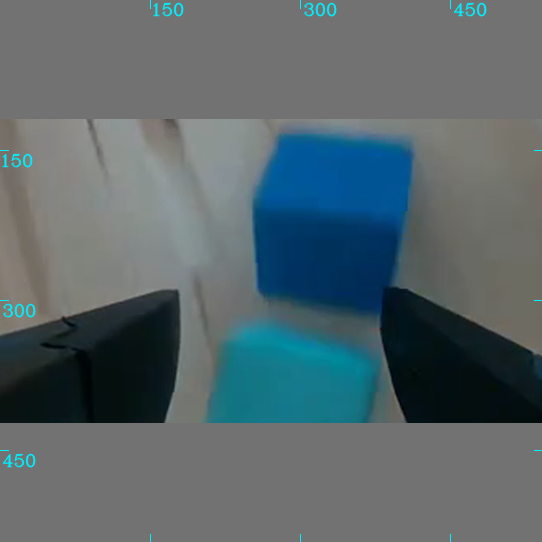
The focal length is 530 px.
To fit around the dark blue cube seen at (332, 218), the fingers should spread 1.2 inches.
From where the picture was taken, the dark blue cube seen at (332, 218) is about 4.1 inches away.
